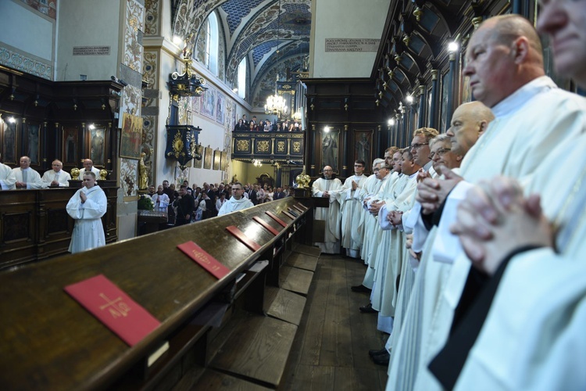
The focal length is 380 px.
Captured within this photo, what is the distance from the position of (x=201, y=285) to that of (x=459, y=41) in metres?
4.07

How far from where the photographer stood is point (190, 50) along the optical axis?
15133 millimetres

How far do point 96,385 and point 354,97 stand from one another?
403 inches

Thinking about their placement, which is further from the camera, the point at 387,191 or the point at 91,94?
the point at 91,94

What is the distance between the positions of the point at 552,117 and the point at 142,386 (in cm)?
178

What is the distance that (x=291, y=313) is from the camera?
3607mm

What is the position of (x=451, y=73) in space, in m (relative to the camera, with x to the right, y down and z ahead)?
(1.90, -1.46, 4.54)

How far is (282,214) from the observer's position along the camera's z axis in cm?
523

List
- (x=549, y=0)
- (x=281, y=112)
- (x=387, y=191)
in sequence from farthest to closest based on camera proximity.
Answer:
(x=281, y=112) → (x=387, y=191) → (x=549, y=0)

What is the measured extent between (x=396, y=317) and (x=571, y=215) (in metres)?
2.32

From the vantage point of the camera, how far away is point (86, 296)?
122cm

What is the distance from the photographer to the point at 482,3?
3578mm

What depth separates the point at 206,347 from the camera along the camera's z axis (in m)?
2.29

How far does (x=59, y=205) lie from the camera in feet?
24.3

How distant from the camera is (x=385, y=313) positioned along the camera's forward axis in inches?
156

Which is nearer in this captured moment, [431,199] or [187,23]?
[431,199]

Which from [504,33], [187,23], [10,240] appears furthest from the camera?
[187,23]

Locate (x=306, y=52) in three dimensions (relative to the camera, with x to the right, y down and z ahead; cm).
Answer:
(99, -1034, 2722)

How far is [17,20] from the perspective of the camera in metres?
9.67

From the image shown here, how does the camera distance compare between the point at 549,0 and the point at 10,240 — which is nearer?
the point at 549,0

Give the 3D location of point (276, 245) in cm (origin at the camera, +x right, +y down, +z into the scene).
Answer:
(-21, 65, 489)

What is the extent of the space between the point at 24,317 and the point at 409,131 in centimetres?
706

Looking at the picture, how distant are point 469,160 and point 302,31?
81.2 ft
